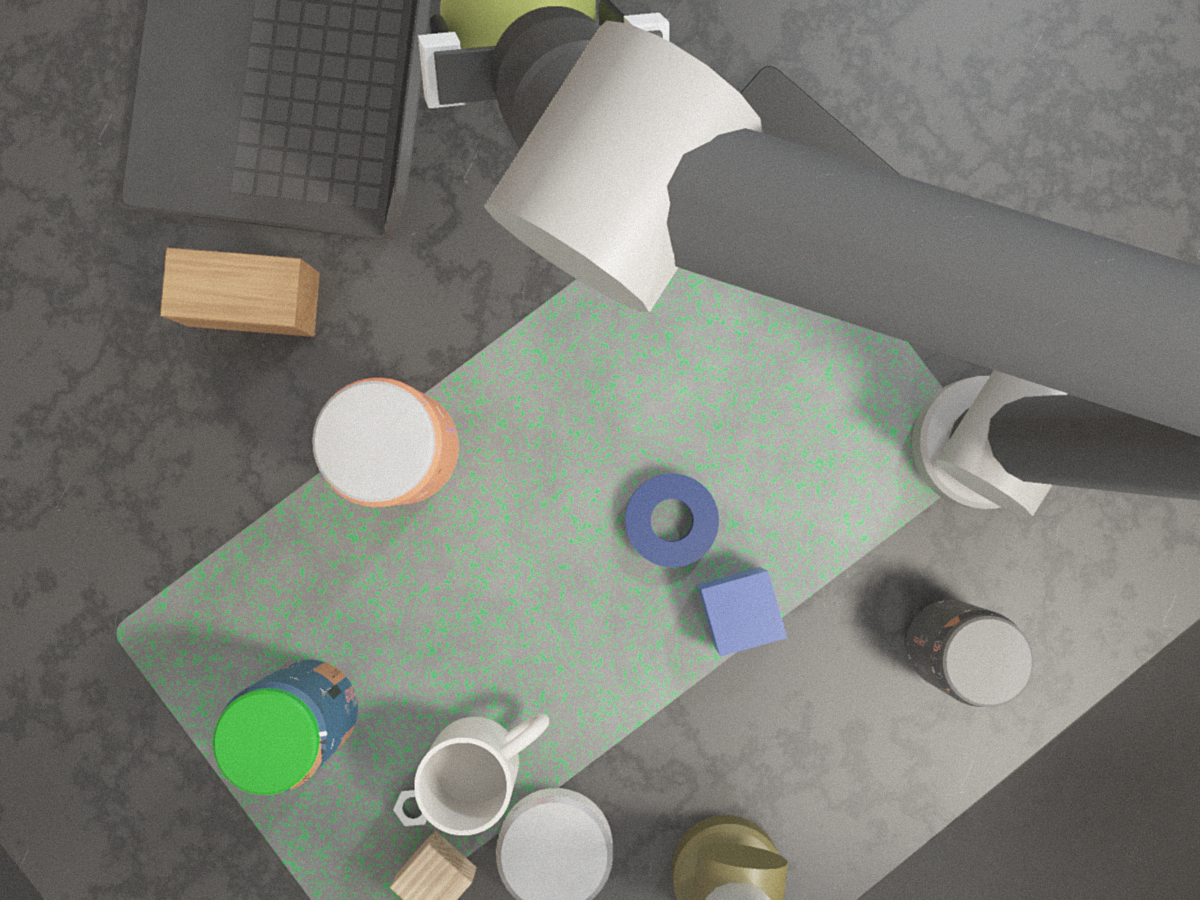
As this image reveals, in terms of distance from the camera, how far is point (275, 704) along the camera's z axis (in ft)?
2.949

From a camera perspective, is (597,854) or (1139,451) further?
(597,854)

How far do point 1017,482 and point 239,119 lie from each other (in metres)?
0.623

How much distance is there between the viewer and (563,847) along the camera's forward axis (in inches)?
39.61

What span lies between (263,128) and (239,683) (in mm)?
418

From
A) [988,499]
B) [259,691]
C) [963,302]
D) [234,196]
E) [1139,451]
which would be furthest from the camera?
[234,196]

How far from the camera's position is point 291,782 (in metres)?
0.898

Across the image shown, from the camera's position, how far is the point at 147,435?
1051 millimetres

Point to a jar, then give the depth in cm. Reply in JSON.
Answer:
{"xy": [970, 653], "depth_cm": 93.7}

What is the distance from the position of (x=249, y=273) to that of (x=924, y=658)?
1.807ft

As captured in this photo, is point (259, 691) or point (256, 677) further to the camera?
point (256, 677)

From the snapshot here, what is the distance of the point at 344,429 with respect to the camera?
91.2 cm

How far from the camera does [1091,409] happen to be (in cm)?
77.2

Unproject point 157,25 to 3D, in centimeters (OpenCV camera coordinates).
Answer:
(-33.4, -32.0, 104.6)

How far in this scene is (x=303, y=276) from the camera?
3.279 ft

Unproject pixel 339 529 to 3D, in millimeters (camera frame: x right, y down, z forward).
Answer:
(-197, 60, 1047)

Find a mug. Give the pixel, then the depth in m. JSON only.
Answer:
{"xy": [472, 772], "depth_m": 1.038}

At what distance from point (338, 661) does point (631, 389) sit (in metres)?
0.301

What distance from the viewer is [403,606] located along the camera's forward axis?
1045mm
